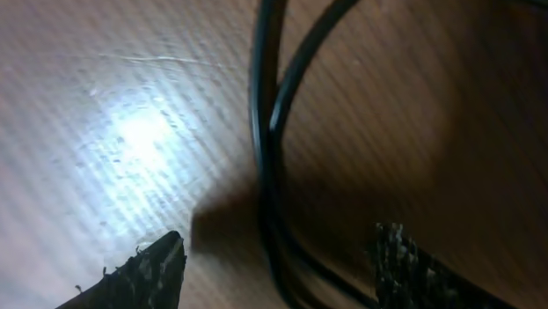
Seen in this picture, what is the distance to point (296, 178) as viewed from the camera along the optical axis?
0.312ft

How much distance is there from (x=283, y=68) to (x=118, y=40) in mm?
52

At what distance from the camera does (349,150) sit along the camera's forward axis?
0.300 feet

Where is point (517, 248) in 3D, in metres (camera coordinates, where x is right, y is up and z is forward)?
(0.082, -0.032, 0.096)

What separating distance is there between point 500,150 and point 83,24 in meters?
0.136

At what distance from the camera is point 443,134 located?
3.47 inches

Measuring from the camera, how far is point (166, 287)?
0.270 ft

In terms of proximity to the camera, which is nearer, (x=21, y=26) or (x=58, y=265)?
(x=21, y=26)

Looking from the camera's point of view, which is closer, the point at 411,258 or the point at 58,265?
the point at 411,258

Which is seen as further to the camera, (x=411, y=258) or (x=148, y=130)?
(x=148, y=130)

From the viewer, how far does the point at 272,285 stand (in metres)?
0.106

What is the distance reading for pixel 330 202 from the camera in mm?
96

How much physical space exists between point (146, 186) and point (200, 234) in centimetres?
2.6

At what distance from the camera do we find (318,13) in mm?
82

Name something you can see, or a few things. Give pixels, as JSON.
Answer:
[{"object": "coiled black cable", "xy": [262, 173]}]

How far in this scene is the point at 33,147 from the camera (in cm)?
9.9

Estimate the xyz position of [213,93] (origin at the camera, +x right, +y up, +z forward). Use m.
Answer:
(-0.019, 0.019, 0.090)
